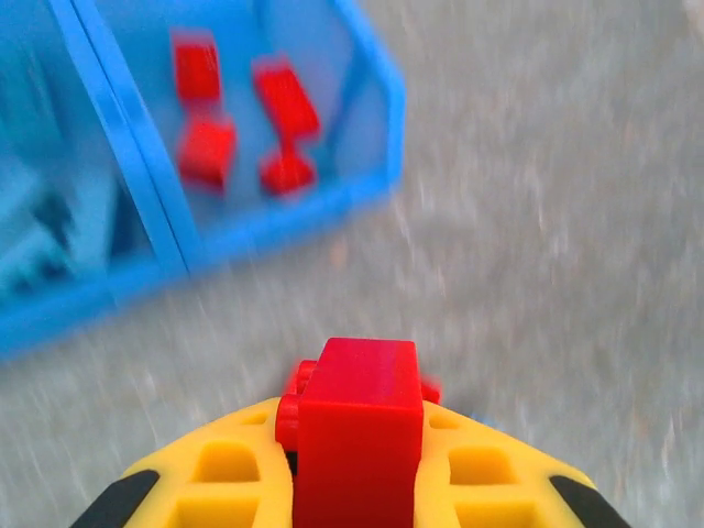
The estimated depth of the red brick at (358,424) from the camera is 6.3 centimetres.
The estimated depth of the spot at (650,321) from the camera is 38.7 centimetres.
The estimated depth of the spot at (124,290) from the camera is 23.8 centimetres.
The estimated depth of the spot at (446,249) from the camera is 35.8 centimetres.
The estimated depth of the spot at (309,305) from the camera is 31.4 centimetres.
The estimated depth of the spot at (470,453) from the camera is 6.9 centimetres.
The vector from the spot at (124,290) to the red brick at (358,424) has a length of 21.5 centimetres.
